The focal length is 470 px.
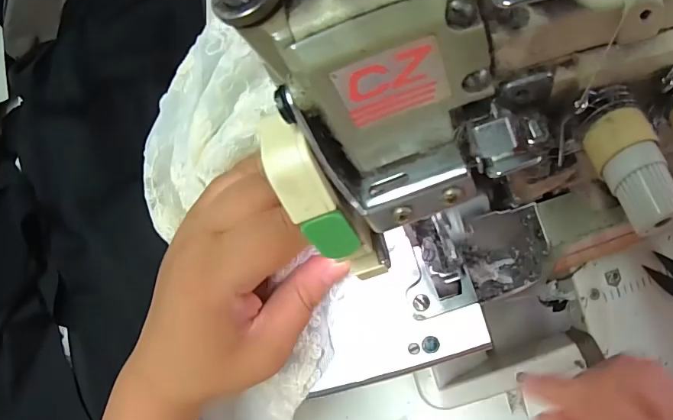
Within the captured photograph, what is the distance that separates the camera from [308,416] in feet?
1.008

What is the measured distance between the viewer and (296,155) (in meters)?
0.123

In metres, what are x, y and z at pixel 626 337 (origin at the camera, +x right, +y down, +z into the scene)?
(0.187, 0.079, 0.253)

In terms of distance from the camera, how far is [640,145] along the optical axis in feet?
0.361

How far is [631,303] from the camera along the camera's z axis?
256mm

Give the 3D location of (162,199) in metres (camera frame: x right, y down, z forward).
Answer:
(-0.101, -0.008, 0.258)

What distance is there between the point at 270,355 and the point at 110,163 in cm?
25.5

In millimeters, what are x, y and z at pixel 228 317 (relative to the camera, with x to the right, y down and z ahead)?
(-44, 42, 181)

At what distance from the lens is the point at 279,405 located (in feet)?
0.731

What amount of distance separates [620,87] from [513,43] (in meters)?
0.041

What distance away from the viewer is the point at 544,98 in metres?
0.123

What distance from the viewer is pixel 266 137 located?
0.126 m

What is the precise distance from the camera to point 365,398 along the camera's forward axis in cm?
29.9

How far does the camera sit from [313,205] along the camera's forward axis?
12.7 cm
